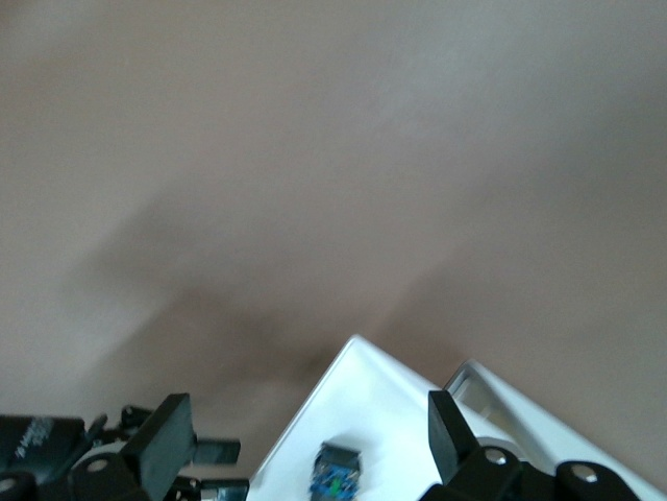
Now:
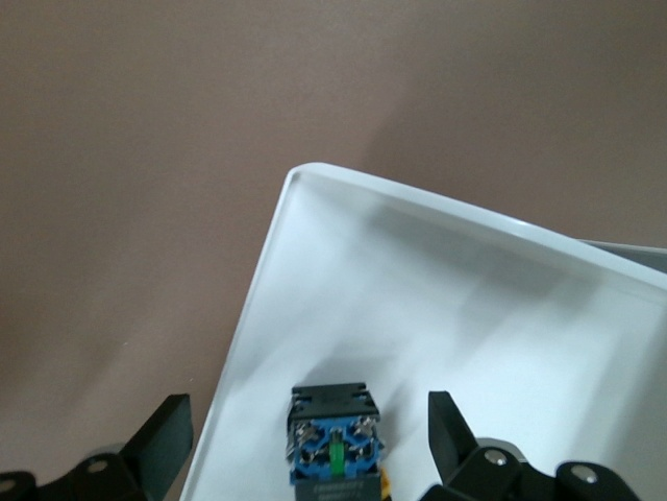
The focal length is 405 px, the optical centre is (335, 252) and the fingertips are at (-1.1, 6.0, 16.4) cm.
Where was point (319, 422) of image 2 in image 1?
[332, 466]
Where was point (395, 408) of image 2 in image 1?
[376, 468]
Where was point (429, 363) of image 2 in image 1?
[393, 454]
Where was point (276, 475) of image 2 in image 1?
[301, 485]
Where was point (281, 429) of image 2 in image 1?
[310, 463]
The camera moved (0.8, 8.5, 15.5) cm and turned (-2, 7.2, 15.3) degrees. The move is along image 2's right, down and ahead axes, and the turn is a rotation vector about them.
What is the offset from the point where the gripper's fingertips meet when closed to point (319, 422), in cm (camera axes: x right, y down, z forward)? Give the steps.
In image 1: (332, 466)
Lens distortion: small, but the shift is too small to rely on once the turn is undone
Estimated depth: about 13.6 cm
Right of the camera = (x - centre x) * depth / focal length = (319 - 335) * 13.6 / 405 = -0.5 cm
Down from the camera = (y - centre y) * depth / focal length = (422 - 252) * 13.6 / 405 = 5.7 cm
Offset = (right, down, depth) - fingertips = (-0.5, 5.7, 13.6) - (-1.1, 6.0, 16.4) = (0.6, -0.3, -2.8) cm
If I closed now, would that point be between the fingertips? maybe
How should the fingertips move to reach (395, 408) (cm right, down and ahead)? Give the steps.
In image 1: (376, 468)
Lens distortion: small, but the shift is too small to rely on once the turn is undone
Estimated depth: about 18.2 cm
Right of the camera = (x - centre x) * depth / focal length = (395 - 335) * 18.2 / 405 = 2.7 cm
Down from the camera = (y - centre y) * depth / focal length = (408 - 252) * 18.2 / 405 = 7.0 cm
Offset = (right, down, depth) - fingertips = (2.7, 7.0, 18.2) - (-1.1, 6.0, 16.4) = (3.8, 1.0, 1.8) cm
If I closed now, would that point be between the fingertips? no
